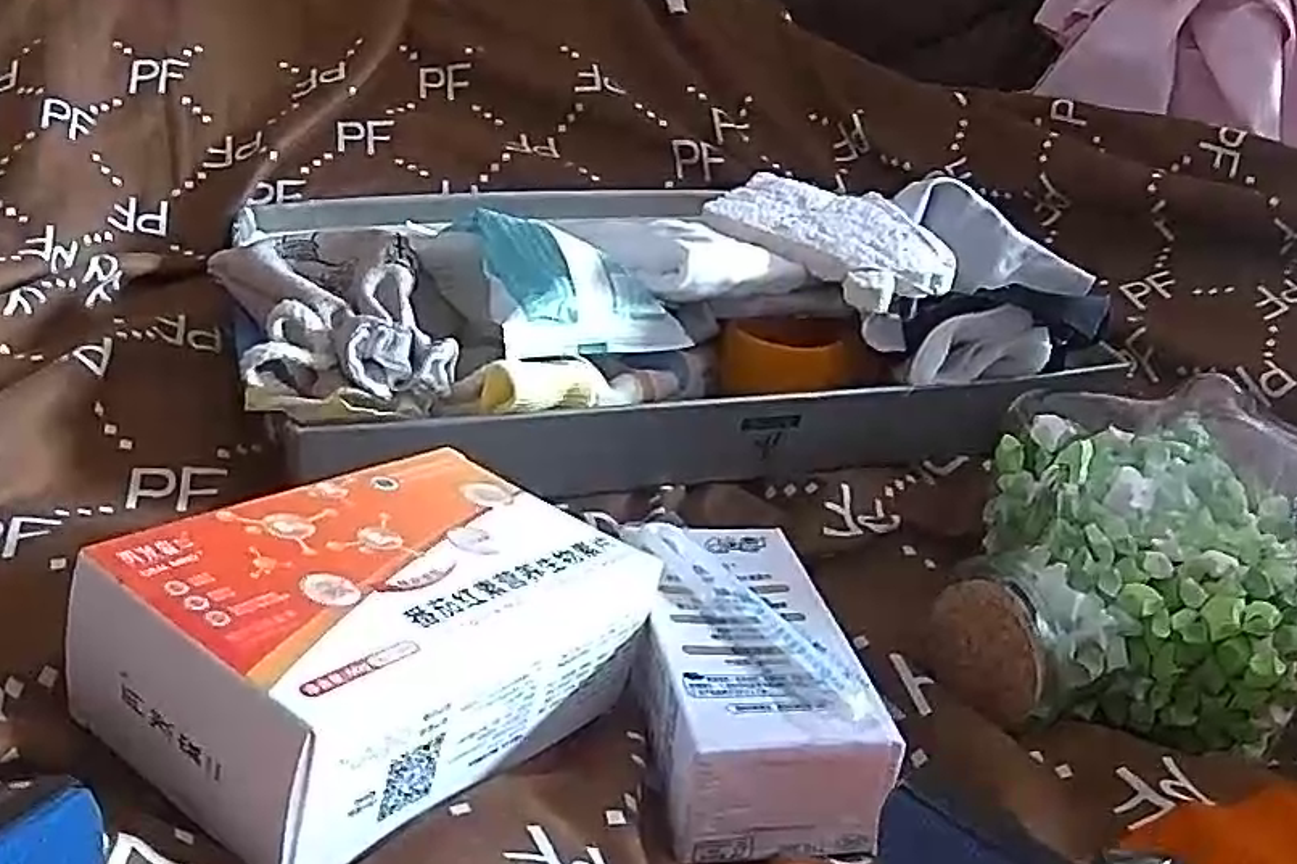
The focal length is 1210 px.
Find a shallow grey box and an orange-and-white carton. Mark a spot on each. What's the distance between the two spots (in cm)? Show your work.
Shallow grey box: pixel (560, 454), depth ~ 40.7 cm
Orange-and-white carton: pixel (311, 665), depth ~ 23.3 cm
Difference in the image plane ~ 7.6 cm
Depth difference = 40.7 - 23.3 = 17.4 cm
Total distance = sqrt(difference in the image plane**2 + depth difference**2) = sqrt(7.6**2 + 17.4**2) = 19.0 cm
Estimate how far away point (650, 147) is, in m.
0.692
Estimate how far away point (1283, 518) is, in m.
0.332
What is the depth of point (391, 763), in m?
0.244
